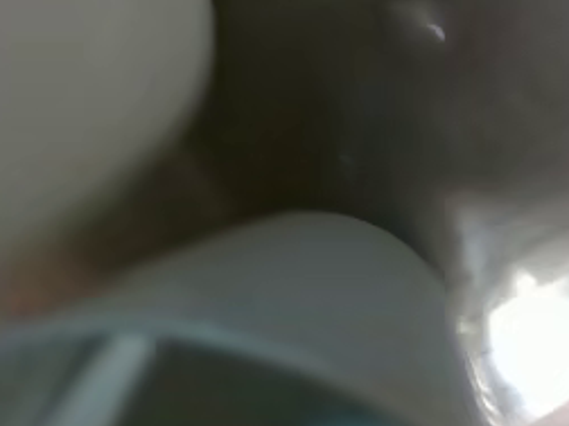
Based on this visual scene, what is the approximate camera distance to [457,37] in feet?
0.432

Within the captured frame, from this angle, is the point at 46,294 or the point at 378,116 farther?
the point at 46,294

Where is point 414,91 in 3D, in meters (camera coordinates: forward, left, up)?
(0.136, -0.024, 0.022)

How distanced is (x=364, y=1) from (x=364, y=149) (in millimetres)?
27

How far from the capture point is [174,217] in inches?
6.06

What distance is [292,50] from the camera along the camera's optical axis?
5.47 inches

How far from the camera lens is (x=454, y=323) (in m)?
0.147

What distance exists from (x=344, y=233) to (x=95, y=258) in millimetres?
51

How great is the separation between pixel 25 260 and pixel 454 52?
9.7 centimetres

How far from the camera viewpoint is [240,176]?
0.148 m

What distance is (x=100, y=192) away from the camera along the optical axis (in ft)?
0.514

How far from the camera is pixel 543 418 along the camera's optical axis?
5.86 inches

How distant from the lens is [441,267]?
14.5cm

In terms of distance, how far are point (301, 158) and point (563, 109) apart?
1.98 inches

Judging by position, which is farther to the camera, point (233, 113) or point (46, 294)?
point (46, 294)

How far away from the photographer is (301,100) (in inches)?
5.56

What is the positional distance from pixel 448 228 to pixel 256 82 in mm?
45

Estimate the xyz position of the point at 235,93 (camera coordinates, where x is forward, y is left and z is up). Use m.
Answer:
(0.144, 0.008, 0.022)

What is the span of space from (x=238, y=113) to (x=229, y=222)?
0.021 meters

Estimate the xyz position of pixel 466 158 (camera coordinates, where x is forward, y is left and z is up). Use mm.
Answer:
(137, -34, 10)
